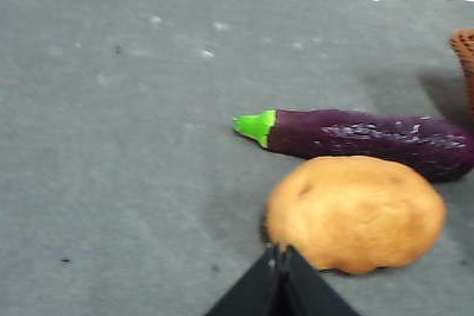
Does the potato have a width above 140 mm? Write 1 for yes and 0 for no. 0
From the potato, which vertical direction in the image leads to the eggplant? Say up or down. up
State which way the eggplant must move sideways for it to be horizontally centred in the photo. left
